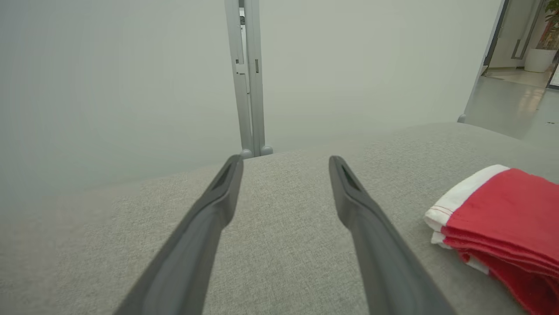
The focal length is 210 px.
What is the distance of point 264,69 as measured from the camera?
22.97 inches

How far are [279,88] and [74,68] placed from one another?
0.481 m

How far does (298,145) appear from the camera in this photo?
0.725 meters

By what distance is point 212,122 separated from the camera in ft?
1.957

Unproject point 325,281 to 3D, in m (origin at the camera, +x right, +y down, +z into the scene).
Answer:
(0.037, 0.106, 0.170)

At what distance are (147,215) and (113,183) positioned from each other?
0.453m

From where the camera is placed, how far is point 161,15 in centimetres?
45.9

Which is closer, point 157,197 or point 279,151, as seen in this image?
point 157,197

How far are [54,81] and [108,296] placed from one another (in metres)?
0.528

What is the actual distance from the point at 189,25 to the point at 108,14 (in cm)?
16.1

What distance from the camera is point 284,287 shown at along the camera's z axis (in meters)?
0.167

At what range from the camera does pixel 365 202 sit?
7.7cm

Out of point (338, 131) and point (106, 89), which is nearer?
point (106, 89)

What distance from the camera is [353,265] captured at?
0.181m

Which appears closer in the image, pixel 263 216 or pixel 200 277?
pixel 200 277

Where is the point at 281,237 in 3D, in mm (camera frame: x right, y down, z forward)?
(3, 86, 209)

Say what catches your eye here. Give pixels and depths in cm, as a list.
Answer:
- garment [502, 205]: 18.1 cm
- metal post [253, 78]: 58.4 cm

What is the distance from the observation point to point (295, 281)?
6.71 inches
